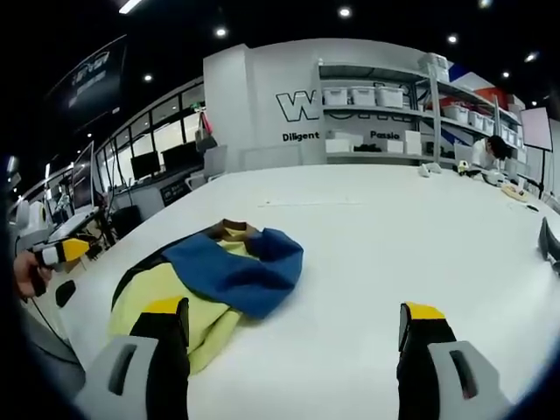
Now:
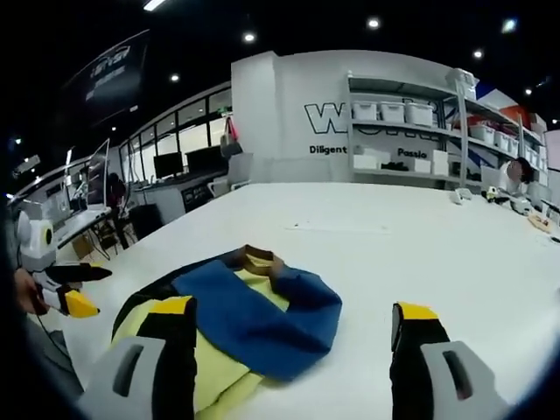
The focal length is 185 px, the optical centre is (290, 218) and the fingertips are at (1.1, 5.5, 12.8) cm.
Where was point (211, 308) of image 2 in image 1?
[196, 270]
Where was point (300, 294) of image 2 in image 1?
[268, 247]
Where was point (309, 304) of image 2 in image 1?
[275, 254]
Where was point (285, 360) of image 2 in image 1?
[259, 299]
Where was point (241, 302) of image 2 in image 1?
[222, 263]
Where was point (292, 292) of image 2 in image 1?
[262, 247]
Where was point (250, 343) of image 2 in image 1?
[230, 291]
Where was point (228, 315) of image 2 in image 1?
[211, 273]
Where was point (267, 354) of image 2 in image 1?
[244, 296]
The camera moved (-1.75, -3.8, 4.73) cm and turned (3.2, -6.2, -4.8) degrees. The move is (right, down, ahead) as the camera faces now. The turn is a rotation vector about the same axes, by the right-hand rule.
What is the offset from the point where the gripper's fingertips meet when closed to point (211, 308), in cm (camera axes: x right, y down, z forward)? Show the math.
Same point in image 1: (196, 270)
Lens distortion: too large to triangulate
Depth ≈ 21.0 cm
Right of the camera ≈ -10.5 cm
Down from the camera ≈ 11.9 cm
Offset = (right, down, depth) - fingertips = (-10.5, 11.9, 21.0) - (1.1, 5.5, 12.8) = (-11.6, 6.4, 8.2) cm
Is that point where the fingertips would close? no
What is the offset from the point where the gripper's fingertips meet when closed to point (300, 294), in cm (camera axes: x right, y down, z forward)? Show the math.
Same point in image 1: (268, 247)
Lens distortion: too large to triangulate
Depth ≈ 21.7 cm
Right of the camera ≈ 1.2 cm
Down from the camera ≈ 9.4 cm
Offset = (right, down, depth) - fingertips = (1.2, 9.4, 21.7) - (1.1, 5.5, 12.8) = (0.1, 3.9, 8.9) cm
Is that point where the fingertips would close? no
